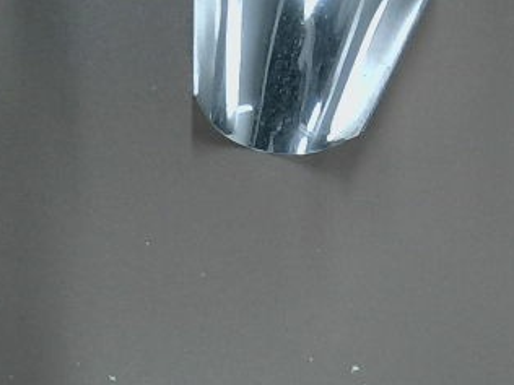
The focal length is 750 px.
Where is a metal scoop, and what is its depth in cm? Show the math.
Location: (321, 17)
Edge pixels: (194, 25), (417, 25)
Size in pixels = 417 - 194 = 223 px
Real size ≈ 8.6 cm
Distance = focal length · real size / size in pixels = 750 · 8.6 / 223 = 28.9 cm
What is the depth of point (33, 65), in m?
0.305
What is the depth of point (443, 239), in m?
0.319
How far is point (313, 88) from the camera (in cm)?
29.6
